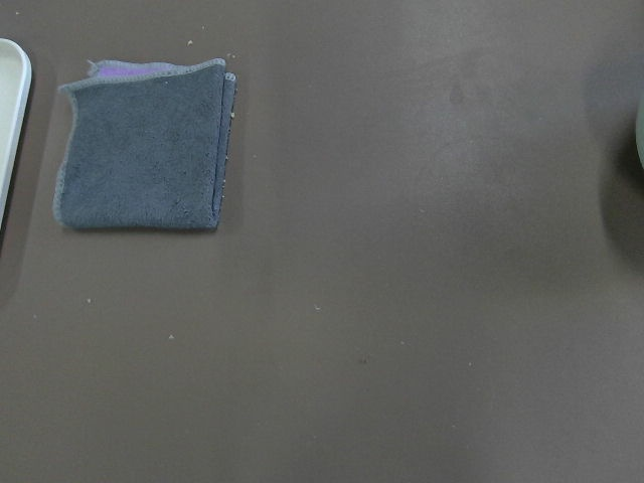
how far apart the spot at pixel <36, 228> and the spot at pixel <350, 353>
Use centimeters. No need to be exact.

26 centimeters.

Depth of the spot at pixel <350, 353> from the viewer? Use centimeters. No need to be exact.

29 centimeters.

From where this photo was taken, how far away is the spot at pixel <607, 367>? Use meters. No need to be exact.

0.26 meters.

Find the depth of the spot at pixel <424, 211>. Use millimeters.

302 millimeters.

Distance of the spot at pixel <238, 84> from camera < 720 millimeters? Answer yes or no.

Yes.

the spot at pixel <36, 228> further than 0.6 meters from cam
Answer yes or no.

No.

